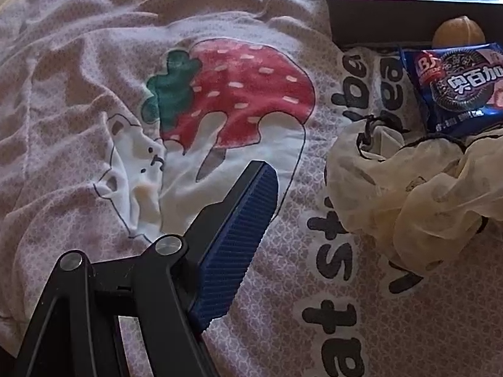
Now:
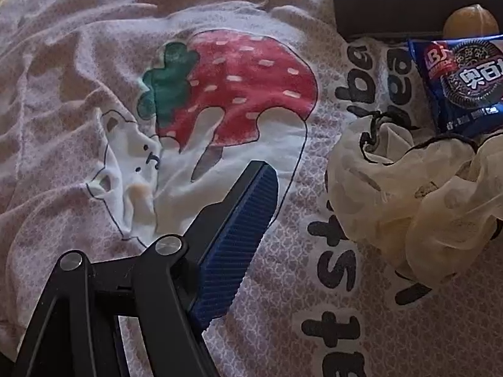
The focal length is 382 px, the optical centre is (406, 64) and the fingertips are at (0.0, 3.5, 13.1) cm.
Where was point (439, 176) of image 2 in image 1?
[427, 172]
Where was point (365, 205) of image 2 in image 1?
[360, 201]
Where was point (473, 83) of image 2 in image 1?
[460, 88]
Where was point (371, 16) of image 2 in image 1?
[365, 26]
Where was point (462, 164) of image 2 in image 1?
[450, 162]
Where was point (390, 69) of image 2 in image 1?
[383, 77]
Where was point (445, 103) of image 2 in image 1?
[434, 107]
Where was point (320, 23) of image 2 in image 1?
[316, 33]
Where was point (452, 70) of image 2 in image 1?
[441, 77]
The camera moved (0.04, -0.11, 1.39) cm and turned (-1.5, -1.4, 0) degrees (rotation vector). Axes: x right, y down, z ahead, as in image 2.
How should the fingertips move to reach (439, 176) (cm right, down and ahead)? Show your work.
Match in image 1: (427, 172)
Lens distortion: small
Without the rotation = (427, 172) rotated by (1.5, 1.4, 0) degrees = (436, 161)
Shift in y = 161 - 176 = -15 px
Pixels from centre = 161 - 64 = 97 px
Depth = (focal length * move down - pixels from centre * move ahead) / shift = (382 * (-0.11) - 97 * 1.39) / (-15) = (-42.02 - 134.83) / (-15) = -176.85 / (-15) = 11.8 cm
Right of the camera = (x - centre x) * depth / focal length = (439 - 406) * 11.8 / 382 = 1.0 cm
Down from the camera = (y - centre y) * depth / focal length = (176 - 64) * 11.8 / 382 = 3.5 cm
Offset = (right, down, depth) - fingertips = (1.0, 3.5, 11.8) - (0.0, 3.5, 13.1) = (1.0, 0.0, -1.3) cm
Is that point where the fingertips would close? yes
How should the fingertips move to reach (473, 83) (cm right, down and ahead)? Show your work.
Match in image 1: (460, 88)
Lens distortion: small
Without the rotation = (460, 88) rotated by (1.5, 1.4, 0) degrees = (469, 78)
Shift in y = 78 - 83 = -5 px, too small to triangulate
Estimated depth ≈ 17.2 cm
Right of the camera = (x - centre x) * depth / focal length = (473 - 406) * 17.2 / 382 = 3.0 cm
Down from the camera = (y - centre y) * depth / focal length = (83 - 64) * 17.2 / 382 = 0.9 cm
Offset = (right, down, depth) - fingertips = (3.0, 0.9, 17.2) - (0.0, 3.5, 13.1) = (3.0, -2.6, 4.1) cm
Is that point where the fingertips would close? no
